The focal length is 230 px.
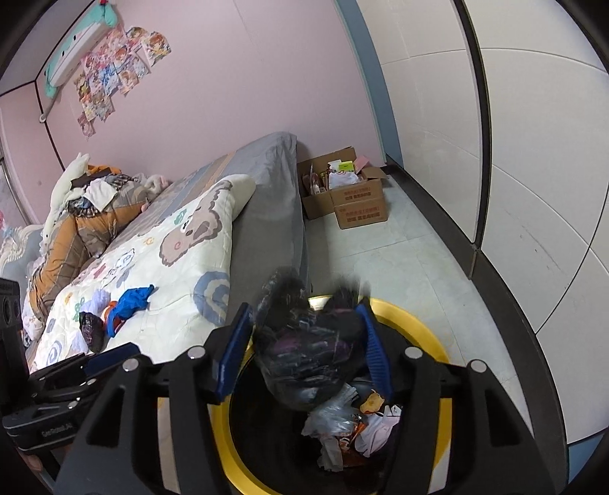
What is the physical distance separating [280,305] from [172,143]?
187.9cm

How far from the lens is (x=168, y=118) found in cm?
134.1

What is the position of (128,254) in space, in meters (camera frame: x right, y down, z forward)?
(-0.593, 0.023, 0.617)

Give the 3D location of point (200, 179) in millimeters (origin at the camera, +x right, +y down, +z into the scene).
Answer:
(-626, -402, 1245)

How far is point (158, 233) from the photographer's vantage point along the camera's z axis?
2.011 ft

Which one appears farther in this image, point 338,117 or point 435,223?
point 338,117

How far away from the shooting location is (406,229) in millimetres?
1159

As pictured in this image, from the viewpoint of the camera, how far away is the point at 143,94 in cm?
117.5

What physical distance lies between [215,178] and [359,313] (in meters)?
1.151

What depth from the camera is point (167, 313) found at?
0.975 ft

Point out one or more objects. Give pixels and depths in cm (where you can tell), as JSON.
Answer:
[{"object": "crumpled black plastic bag", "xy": [308, 354], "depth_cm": 10.3}, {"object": "dark crumpled wrapper", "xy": [91, 328]}]

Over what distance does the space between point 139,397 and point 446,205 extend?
3.422ft

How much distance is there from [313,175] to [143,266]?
1278mm

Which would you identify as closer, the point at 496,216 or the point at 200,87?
the point at 496,216

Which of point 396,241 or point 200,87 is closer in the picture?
point 396,241

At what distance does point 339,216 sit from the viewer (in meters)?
1.277

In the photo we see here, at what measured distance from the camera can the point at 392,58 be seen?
720mm

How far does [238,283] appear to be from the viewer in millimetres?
397
